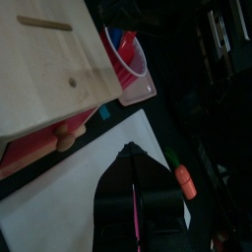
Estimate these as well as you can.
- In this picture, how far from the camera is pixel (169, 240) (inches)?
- Approximately 2.6 inches.
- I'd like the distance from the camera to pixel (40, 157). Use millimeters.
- Approximately 206 millimeters.
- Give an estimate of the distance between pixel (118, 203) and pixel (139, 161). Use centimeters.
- Close to 4.1 centimeters.
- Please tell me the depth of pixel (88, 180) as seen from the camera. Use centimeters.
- The depth is 24.5 centimeters.
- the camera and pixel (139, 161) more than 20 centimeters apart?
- No.
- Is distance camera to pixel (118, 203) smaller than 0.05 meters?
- No.
